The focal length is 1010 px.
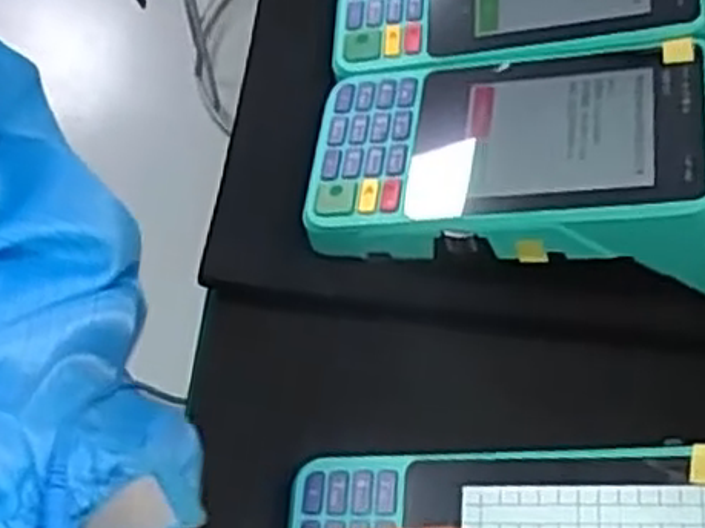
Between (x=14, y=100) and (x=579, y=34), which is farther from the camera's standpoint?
(x=14, y=100)

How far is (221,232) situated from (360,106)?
0.070 meters

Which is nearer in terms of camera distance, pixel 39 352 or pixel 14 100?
pixel 39 352

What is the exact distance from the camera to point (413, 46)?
387 millimetres

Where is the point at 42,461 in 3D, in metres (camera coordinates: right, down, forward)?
(-0.086, 0.055, 0.286)

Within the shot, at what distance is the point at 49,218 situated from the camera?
13.11 inches

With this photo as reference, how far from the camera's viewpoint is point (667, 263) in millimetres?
339

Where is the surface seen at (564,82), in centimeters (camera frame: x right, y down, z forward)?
(7.6, -6.6, 36.0)

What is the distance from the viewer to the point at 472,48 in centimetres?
37.3

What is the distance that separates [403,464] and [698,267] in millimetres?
121

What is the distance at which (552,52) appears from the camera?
0.362m

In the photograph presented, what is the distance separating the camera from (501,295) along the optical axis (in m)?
0.364

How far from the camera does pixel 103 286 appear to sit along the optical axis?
13.20 inches

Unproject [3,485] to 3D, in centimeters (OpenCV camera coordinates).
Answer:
(-9.4, 6.0, 27.6)

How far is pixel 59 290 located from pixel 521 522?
16.2 centimetres

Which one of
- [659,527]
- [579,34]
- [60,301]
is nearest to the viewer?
[659,527]

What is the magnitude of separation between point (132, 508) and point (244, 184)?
5.54 inches

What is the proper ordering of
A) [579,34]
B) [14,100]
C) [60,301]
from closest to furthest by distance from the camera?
[60,301], [579,34], [14,100]

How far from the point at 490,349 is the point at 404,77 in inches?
4.18

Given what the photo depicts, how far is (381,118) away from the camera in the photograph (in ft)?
1.210

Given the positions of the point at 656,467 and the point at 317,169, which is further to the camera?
the point at 317,169

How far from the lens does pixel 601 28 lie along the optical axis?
35.6 centimetres
